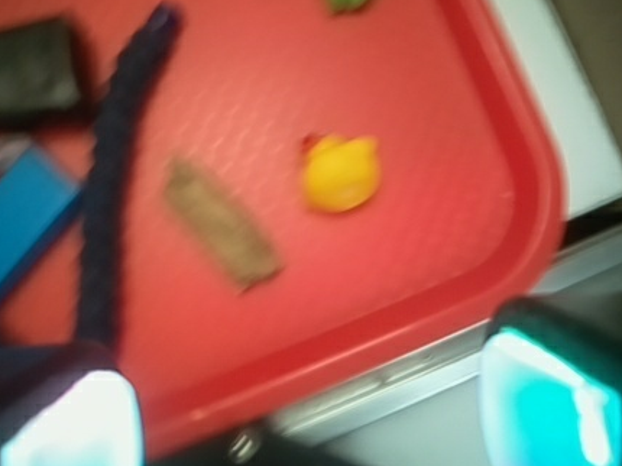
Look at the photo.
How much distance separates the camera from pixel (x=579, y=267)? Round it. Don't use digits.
Twenty-three centimetres.

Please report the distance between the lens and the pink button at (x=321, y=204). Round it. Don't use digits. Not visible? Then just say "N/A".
N/A

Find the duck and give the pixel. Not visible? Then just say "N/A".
(x=340, y=174)

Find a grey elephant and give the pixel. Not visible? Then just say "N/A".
N/A

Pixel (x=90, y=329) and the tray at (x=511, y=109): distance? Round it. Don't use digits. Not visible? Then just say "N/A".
Twenty-one centimetres.

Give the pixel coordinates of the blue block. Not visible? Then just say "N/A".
(x=2, y=227)

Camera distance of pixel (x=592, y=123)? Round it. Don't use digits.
Twenty-four centimetres.

